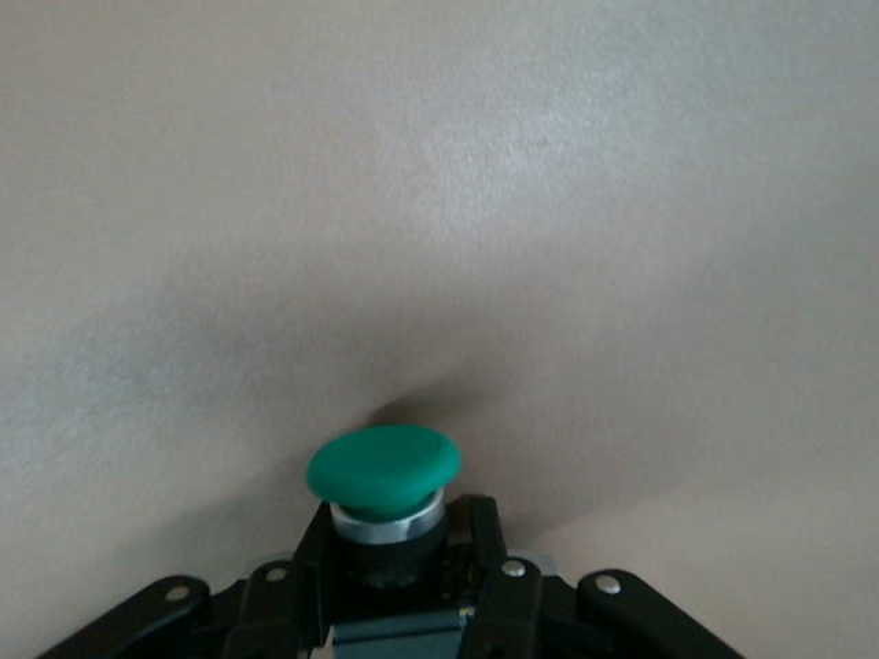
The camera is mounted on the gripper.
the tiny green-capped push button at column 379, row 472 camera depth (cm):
13
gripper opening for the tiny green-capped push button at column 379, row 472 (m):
0.04
